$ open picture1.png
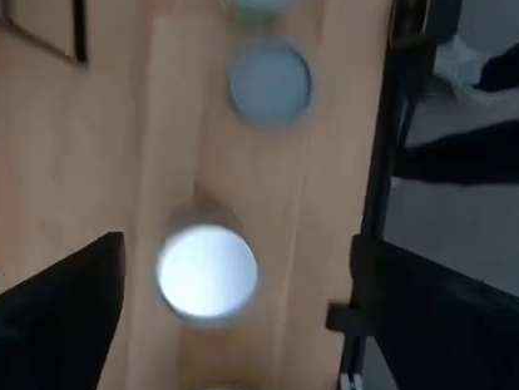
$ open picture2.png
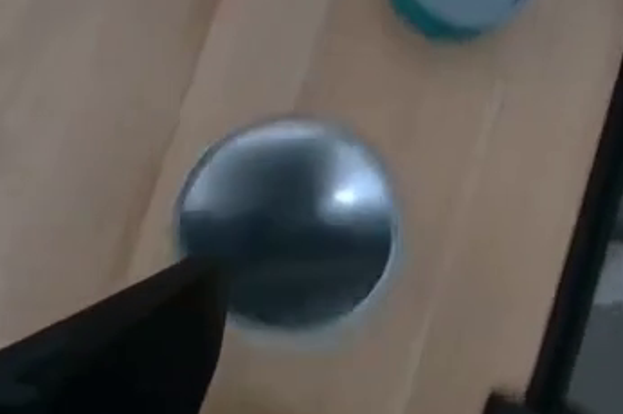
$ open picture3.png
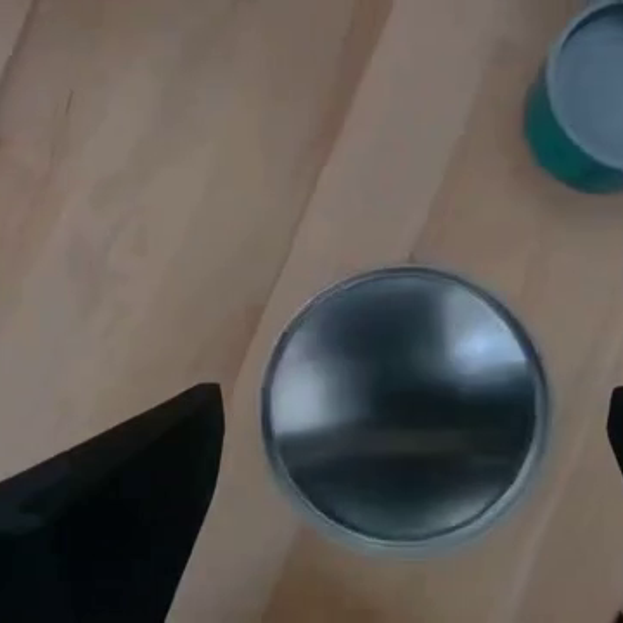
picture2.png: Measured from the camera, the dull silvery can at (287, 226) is 17 centimeters away.
